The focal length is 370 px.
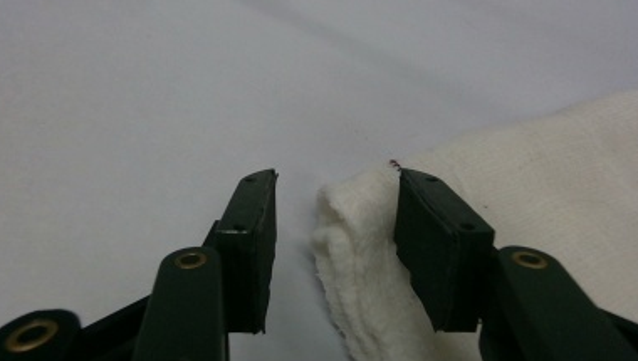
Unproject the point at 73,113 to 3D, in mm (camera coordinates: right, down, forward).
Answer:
(-100, -27, 144)

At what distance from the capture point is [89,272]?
114 mm

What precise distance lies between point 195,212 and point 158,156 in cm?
2.9

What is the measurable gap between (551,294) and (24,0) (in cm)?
24.6

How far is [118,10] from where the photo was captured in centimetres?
17.4

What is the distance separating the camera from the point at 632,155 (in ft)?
0.45

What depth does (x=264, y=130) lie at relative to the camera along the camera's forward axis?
0.465 ft

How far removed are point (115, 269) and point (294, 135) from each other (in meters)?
0.08

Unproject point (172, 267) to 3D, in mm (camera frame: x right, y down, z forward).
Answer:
(-26, 16, 65)

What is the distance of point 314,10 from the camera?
17.7 centimetres

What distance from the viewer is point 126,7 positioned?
0.577ft

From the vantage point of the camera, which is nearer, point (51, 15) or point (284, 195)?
point (284, 195)

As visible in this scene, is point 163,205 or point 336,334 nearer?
point 336,334

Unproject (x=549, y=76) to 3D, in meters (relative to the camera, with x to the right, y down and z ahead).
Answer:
(0.100, -0.045, 0.159)

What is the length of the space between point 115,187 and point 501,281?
12.4cm

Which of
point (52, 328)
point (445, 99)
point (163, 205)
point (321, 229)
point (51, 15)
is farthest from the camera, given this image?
point (51, 15)

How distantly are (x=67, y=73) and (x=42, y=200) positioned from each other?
0.06 metres

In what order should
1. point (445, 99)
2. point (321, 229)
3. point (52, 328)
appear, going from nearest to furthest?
point (52, 328) < point (321, 229) < point (445, 99)

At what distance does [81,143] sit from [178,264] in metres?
0.10

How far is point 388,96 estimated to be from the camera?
0.15 m

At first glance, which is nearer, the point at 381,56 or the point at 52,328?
the point at 52,328

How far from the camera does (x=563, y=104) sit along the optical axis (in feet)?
0.50

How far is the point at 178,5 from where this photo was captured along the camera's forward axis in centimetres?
17.7
